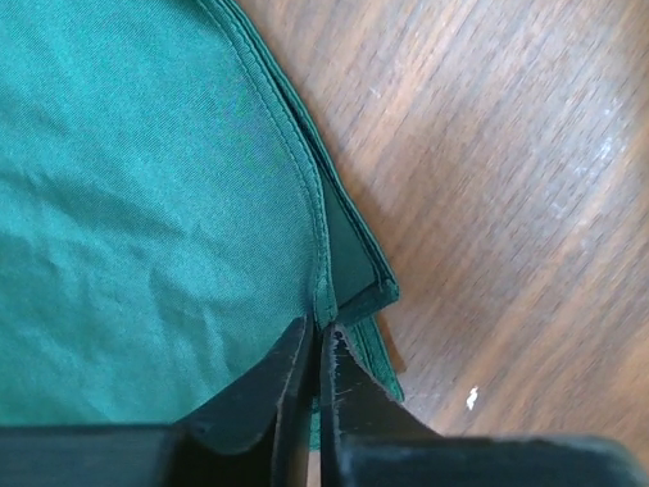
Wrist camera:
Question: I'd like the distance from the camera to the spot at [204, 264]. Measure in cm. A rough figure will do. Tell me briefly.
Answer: The z-distance from the camera to the spot at [204, 264] is 18 centimetres.

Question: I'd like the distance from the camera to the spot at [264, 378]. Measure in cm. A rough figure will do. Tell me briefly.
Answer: The z-distance from the camera to the spot at [264, 378] is 10 centimetres.

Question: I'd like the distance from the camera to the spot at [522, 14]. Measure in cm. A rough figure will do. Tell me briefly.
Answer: The z-distance from the camera to the spot at [522, 14] is 14 centimetres.

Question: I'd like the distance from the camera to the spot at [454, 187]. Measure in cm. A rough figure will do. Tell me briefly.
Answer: The z-distance from the camera to the spot at [454, 187] is 16 centimetres.

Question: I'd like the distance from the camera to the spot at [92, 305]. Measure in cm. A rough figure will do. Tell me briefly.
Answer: The z-distance from the camera to the spot at [92, 305] is 20 centimetres.

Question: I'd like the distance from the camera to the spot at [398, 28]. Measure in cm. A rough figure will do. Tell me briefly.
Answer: The z-distance from the camera to the spot at [398, 28] is 15 centimetres.

